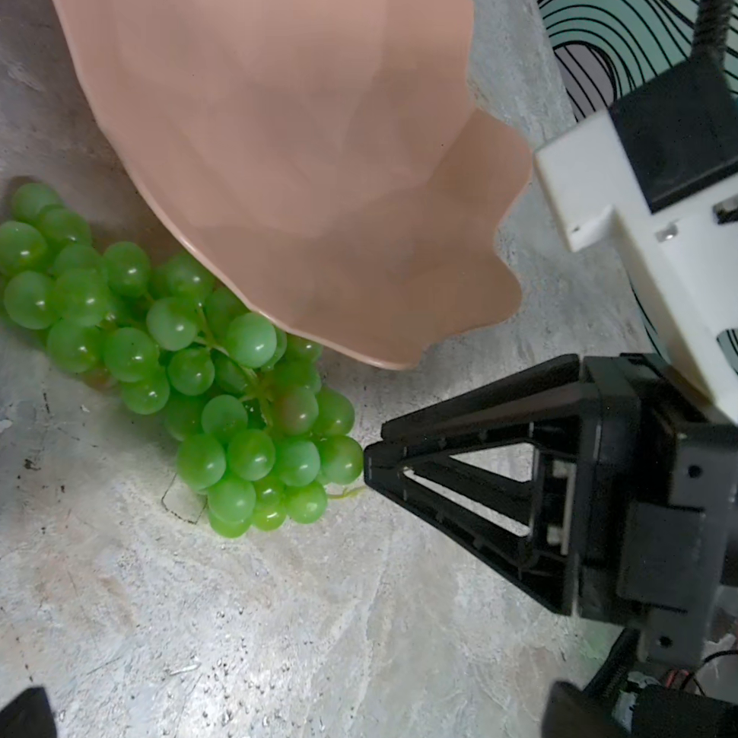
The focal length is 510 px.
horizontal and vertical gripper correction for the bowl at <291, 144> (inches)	left by 0.2; up by 3.3
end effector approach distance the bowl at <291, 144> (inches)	9.8
